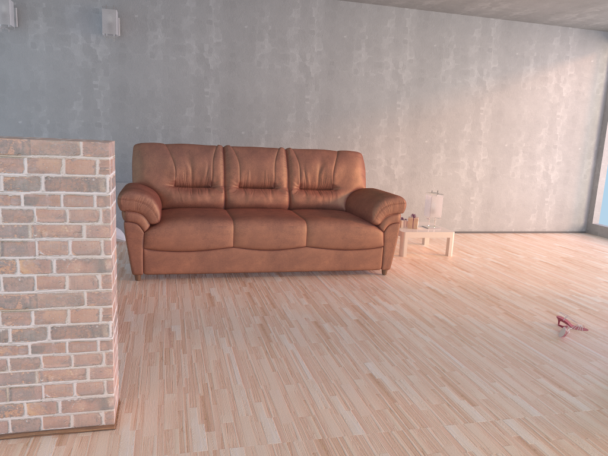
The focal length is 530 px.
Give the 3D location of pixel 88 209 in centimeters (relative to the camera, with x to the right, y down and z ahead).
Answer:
(-74, -6, 180)

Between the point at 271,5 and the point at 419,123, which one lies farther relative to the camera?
the point at 419,123

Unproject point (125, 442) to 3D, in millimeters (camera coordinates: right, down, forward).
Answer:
(-641, 769, 1891)

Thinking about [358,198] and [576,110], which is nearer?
[358,198]

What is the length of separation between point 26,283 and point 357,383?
1.44m

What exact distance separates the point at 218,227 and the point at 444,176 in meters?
3.30

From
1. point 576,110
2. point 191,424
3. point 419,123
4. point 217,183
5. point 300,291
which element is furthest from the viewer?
point 576,110

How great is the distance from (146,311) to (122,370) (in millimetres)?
791

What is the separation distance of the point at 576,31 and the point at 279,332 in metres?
5.52

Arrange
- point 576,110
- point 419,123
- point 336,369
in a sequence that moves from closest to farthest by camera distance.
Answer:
point 336,369
point 419,123
point 576,110

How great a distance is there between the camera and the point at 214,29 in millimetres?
5224

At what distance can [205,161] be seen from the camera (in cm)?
445

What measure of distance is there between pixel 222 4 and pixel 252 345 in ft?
12.3

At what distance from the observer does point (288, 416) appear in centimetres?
211

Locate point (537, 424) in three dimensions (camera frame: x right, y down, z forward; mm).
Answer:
(951, 802, 2144)

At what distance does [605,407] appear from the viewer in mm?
2317

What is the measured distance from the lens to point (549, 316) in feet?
11.4

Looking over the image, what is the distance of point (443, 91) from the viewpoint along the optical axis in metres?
5.96

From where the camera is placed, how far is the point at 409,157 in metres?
6.01

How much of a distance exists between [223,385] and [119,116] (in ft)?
12.0

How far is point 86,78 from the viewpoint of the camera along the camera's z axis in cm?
502

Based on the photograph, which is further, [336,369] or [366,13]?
[366,13]

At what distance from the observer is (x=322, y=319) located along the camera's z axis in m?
3.22
